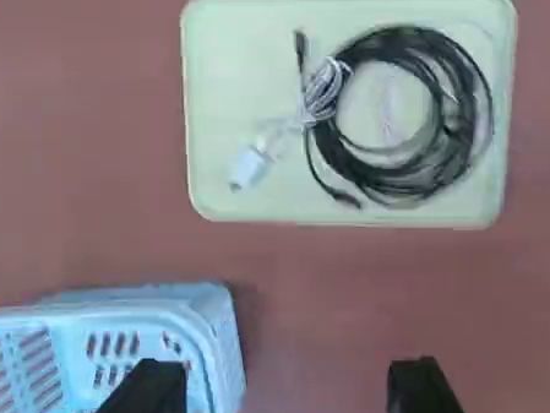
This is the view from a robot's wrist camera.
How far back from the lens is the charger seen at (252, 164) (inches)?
Around 23.3 inches.

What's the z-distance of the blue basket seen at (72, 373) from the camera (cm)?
Close to 69.5 centimeters.

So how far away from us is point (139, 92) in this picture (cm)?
Looks like 60.5 centimeters.

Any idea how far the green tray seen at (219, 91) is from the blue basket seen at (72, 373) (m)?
Best guess: 0.451 meters.

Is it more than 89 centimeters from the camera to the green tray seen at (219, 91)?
no

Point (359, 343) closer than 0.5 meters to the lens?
no

